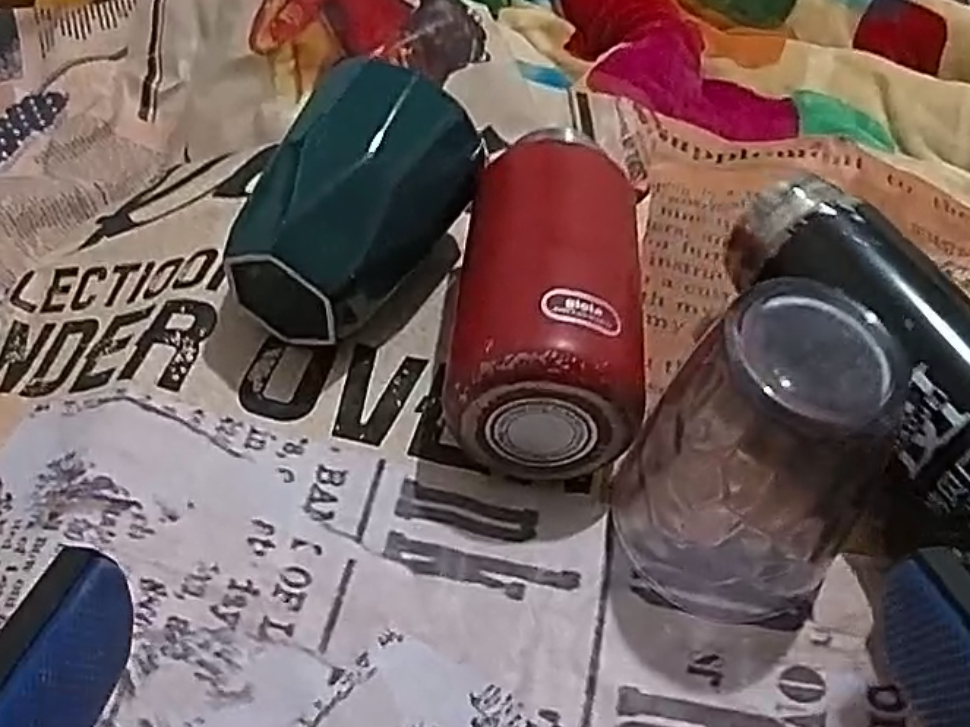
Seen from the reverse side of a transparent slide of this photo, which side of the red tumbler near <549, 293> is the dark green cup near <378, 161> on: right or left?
Right
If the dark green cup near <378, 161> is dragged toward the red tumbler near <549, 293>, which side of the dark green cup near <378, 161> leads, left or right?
Right
